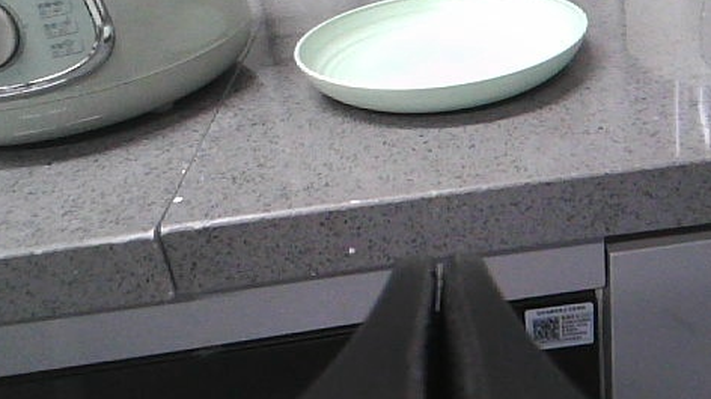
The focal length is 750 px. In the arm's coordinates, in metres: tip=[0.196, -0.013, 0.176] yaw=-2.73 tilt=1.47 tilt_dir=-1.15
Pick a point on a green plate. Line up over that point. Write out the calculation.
Green plate: pixel (443, 50)
Where the gripper would land: below the picture
Gap right in the picture ≈ -0.003 m
Gap up in the picture ≈ 0.413 m
Picture right, in the arm's axes = (cos(yaw), sin(yaw)) = (cos(-2.73), sin(-2.73)) = (-0.916, -0.400)
Picture up, in the arm's axes = (-sin(yaw), cos(yaw)) = (0.400, -0.916)
Move = gap right × picture right + gap up × picture up = -0.003 × (-0.916, -0.400) + 0.413 × (0.400, -0.916) = (0.168, -0.377) m
Target = tip + move = (0.196, -0.013) + (0.168, -0.377) = (0.364, -0.390) m
Length of the move = √(0.168² + (-0.377)²) = 0.413 m
Lined up already (within 0.02 m)? 0.413 ≥ 0.02, so no
